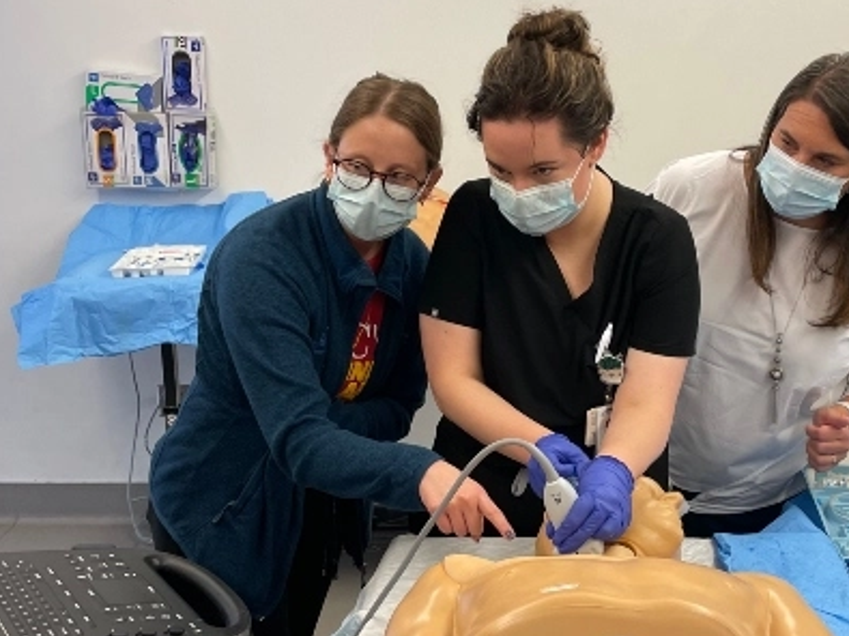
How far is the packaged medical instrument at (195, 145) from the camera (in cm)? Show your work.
Opposite edges: (191, 112), (194, 189)
True size ≈ 21.4 cm
Size in pixels = √((194 - 191)² + (189 - 112)²) = 77 px
Focal length ≈ 1090 px
Depth = focal length · true size / size in pixels = 1090 · 21.4 / 77 = 302.9 cm
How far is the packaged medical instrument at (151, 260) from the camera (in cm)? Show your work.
Opposite edges: (114, 262), (202, 258)
True size ≈ 22.5 cm
Size in pixels = √((202 - 114)² + (262 - 258)²) = 88 px
Depth = focal length · true size / size in pixels = 1090 · 22.5 / 88 = 278.7 cm
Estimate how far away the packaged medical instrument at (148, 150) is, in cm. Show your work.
Opposite edges: (142, 112), (150, 188)
True size ≈ 21.3 cm
Size in pixels = √((150 - 142)² + (188 - 112)²) = 76 px
Depth = focal length · true size / size in pixels = 1090 · 21.3 / 76 = 305.5 cm
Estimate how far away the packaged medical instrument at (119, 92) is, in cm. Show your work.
Opposite edges: (85, 92), (162, 92)
True size ≈ 21.3 cm
Size in pixels = 162 - 85 = 77 px
Depth = focal length · true size / size in pixels = 1090 · 21.3 / 77 = 301.5 cm
